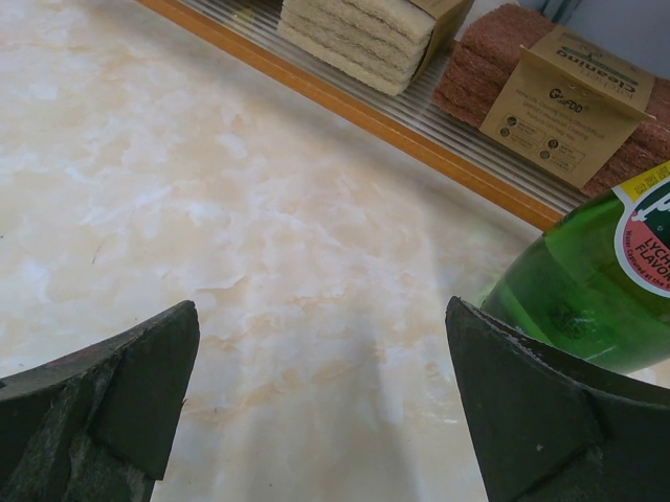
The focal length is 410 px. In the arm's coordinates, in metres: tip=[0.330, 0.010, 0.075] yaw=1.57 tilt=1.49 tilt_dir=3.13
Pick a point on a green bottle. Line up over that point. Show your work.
Green bottle: at (587, 292)
Where the gripper would land: (306, 370)
Error right in the picture ≈ 0.097 m
Error up in the picture ≈ 0.006 m
Picture right, in the arm's axes = (cos(yaw), sin(yaw)) = (cos(1.57), sin(1.57)) = (0.001, 1.000)
Picture up, in the arm's axes = (-sin(yaw), cos(yaw)) = (-1.000, 0.001)
Move = error right × picture right + error up × picture up = 0.097 × (0.001, 1.000) + 0.006 × (-1.000, 0.001) = (-0.006, 0.097) m
Goal = tip + move = (0.330, 0.010) + (-0.006, 0.097) = (0.324, 0.107) m
Distance to move = √((-0.006)² + 0.097²) = 0.097 m
Lined up before the move (within 0.02 m)? 0.097 ≥ 0.02, so no
